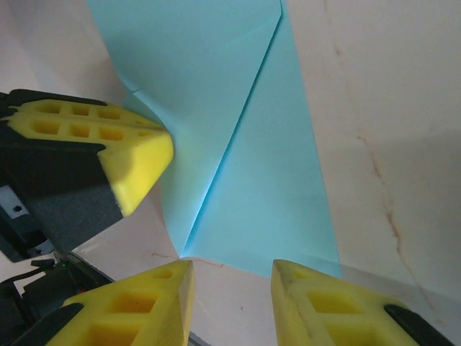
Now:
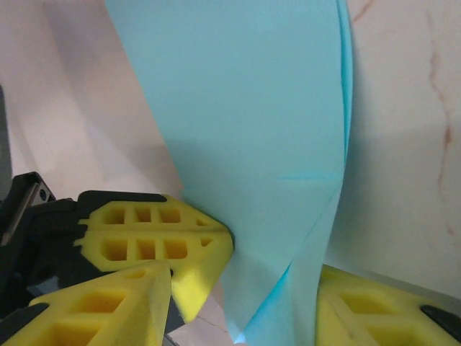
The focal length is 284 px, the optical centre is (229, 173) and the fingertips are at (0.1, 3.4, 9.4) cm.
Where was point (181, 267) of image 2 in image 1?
[113, 144]
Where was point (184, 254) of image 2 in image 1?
[120, 138]
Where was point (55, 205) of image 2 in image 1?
out of view
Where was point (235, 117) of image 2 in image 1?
out of view
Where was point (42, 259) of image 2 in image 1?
out of view
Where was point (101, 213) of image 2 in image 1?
[35, 104]
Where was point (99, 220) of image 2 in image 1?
[31, 108]
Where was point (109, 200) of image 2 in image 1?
[45, 97]
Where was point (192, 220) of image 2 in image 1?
[132, 119]
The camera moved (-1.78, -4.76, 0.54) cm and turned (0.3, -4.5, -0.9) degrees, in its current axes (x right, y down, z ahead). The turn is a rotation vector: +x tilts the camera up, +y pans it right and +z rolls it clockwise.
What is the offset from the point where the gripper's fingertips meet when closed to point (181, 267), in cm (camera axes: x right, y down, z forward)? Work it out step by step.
In image 1: (113, 144)
Lens distortion: small
Corrected for the turn = (113, 144) rotated by (-0.3, 4.5, 0.9) degrees = (139, 145)
Shift in y = 145 - 267 = -122 px
Pixels from centre = 145 - 173 = -28 px
Depth = (focal length × move down - pixels from centre × move ahead) / shift = (284 × (-4.76) - (-28) × 0.54) / (-122) = (-1351.84 - (-15.12)) / (-122) = -1336.72 / (-122) = 11.0 cm
Right of the camera = (x - centre x) × depth / focal length = (181 - 229) × 11.0 / 284 = -1.9 cm
Down from the camera = (y - centre y) × depth / focal length = (267 - 173) × 11.0 / 284 = 3.6 cm
From the fingertips = (right, down, depth) - fingertips = (-1.9, 3.6, 11.0) - (0.1, 3.4, 9.4) = (-2.0, 0.2, 1.6) cm
Would the fingertips close on that exact spot? maybe
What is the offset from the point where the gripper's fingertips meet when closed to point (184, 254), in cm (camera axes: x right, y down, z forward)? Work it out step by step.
In image 1: (120, 138)
Lens distortion: small
Corrected for the turn = (120, 138) rotated by (-0.3, 4.5, 0.9) degrees = (145, 139)
Shift in y = 139 - 254 = -115 px
Pixels from centre = 139 - 173 = -34 px
Depth = (focal length × move down - pixels from centre × move ahead) / shift = (284 × (-4.76) - (-34) × 0.54) / (-115) = (-1351.84 - (-18.36)) / (-115) = -1333.48 / (-115) = 11.6 cm
Right of the camera = (x - centre x) × depth / focal length = (184 - 229) × 11.6 / 284 = -1.8 cm
Down from the camera = (y - centre y) × depth / focal length = (254 - 173) × 11.6 / 284 = 3.3 cm
From the fingertips = (right, down, depth) - fingertips = (-1.8, 3.3, 11.6) - (0.1, 3.4, 9.4) = (-1.9, -0.1, 2.2) cm
Would the fingertips close on that exact spot? no
